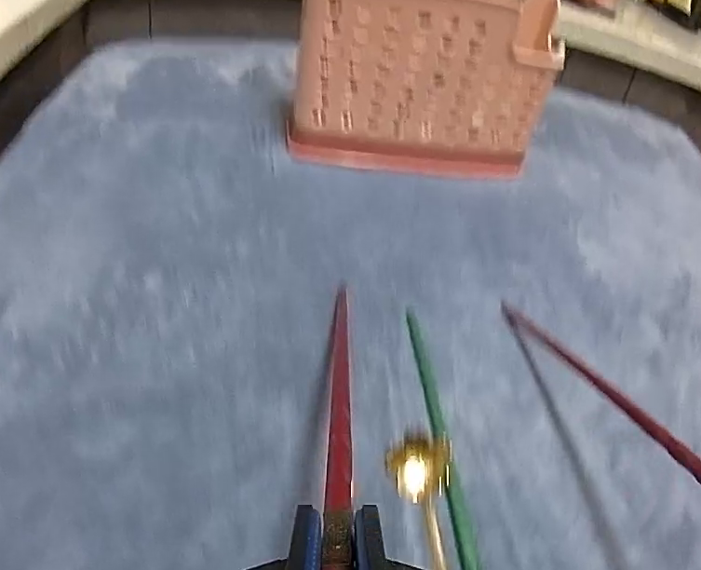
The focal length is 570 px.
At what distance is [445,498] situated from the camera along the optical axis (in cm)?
23.9

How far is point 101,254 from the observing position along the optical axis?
31.5 cm

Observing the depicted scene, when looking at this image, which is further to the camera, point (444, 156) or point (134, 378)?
point (444, 156)

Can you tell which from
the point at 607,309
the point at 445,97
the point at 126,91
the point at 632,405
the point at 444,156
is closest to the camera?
the point at 632,405

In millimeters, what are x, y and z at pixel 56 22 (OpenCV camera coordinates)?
(-331, -316, 551)

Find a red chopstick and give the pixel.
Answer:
(338,411)

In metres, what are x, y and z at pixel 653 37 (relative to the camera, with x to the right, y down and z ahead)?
(0.489, -0.422, 0.783)

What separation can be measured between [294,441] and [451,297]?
0.432ft

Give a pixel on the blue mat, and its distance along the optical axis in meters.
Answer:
(57, 420), 0.236 meters

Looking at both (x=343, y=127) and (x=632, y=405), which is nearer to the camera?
(x=632, y=405)

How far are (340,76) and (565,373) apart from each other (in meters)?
0.237

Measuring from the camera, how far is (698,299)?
376mm

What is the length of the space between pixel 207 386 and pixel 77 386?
0.065m

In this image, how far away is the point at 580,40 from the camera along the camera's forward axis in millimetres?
736

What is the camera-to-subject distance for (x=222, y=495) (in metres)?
0.224

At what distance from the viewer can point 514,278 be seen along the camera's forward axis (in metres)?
0.353

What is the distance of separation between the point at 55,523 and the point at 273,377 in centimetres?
12.3

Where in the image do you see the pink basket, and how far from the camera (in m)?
(420, 75), 0.371 m

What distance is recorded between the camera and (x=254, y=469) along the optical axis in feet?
0.773

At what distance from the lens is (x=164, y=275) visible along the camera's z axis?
1.018 ft
